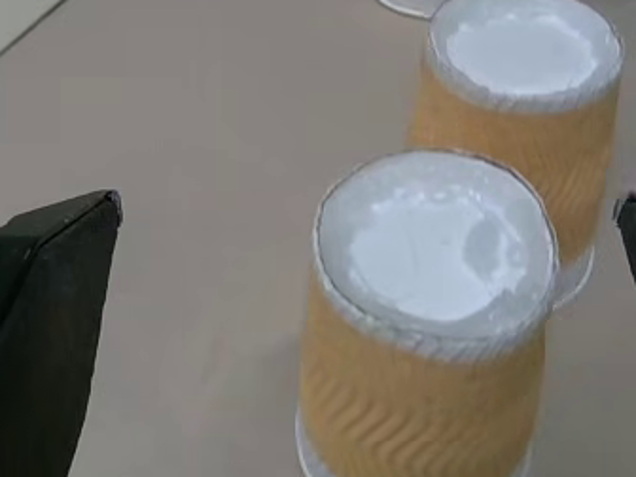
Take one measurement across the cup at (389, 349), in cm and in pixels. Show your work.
Physical size ≈ 5.3 cm
Opposite edges: (303, 340), (542, 366)
Apparent size = √((542 − 303)² + (366 − 340)²) = 240 px
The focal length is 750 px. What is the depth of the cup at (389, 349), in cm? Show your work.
Depth = focal length × physical size / apparent size = 750 × 5.3 / 240 = 16.6 cm
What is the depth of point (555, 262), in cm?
15.3
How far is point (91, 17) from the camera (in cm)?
37.7
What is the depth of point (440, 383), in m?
0.152
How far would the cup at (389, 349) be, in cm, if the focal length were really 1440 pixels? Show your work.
Depth = focal length × physical size / apparent size = 1440 × 5.3 / 240 = 31.8 cm
